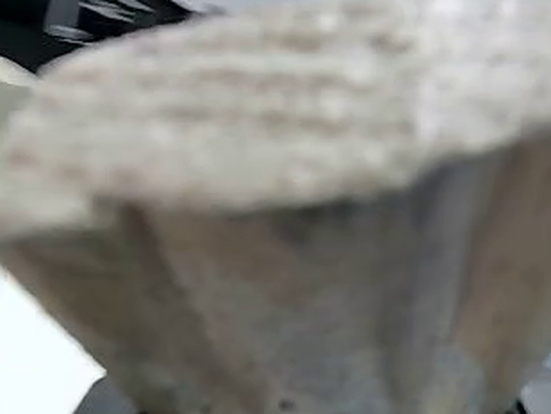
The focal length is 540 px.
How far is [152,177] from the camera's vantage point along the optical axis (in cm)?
4.5

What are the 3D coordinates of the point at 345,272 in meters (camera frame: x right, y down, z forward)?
(0.006, 0.005, 0.044)

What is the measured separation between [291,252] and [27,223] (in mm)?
21

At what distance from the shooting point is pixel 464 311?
0.158 ft

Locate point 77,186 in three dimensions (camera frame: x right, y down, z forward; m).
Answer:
(-0.016, -0.001, 0.046)

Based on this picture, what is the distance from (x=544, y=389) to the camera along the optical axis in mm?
63

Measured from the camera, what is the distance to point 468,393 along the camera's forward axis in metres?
0.056

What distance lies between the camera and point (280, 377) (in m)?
0.052

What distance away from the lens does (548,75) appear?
42 millimetres

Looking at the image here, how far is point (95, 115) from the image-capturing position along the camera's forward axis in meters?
0.050

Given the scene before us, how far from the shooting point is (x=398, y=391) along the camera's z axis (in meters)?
0.053

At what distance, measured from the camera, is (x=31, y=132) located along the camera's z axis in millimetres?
51

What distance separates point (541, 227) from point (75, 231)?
1.50 inches

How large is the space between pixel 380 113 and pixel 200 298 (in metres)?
0.021

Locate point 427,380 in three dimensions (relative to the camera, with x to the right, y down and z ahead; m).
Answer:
(0.016, 0.018, 0.053)
